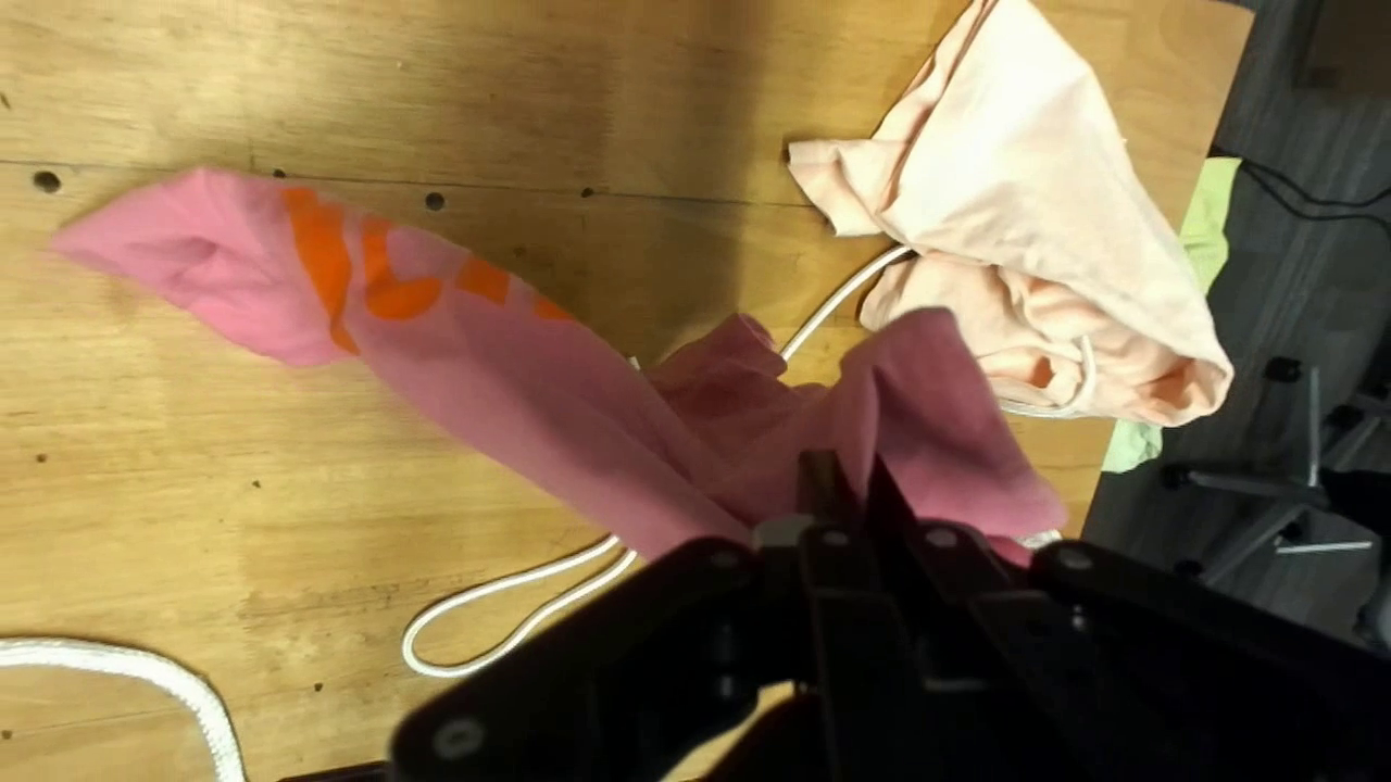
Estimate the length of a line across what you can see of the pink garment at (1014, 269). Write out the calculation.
True size ≈ 23.0 cm
Edges: (916, 76), (1087, 413)
Size in the image = √((1087 - 916)² + (413 - 76)²) = 378 px
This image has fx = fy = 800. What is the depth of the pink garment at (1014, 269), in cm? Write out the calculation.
Distance = focal length × true size / size in the image = 800 × 23.0 / 378 = 48.7 cm
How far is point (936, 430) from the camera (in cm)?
17.0
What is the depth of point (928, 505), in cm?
17.4
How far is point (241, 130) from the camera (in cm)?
36.2
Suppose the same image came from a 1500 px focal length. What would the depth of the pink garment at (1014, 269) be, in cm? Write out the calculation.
Distance = focal length × true size / size in the image = 1500 × 23.0 / 378 = 91.3 cm
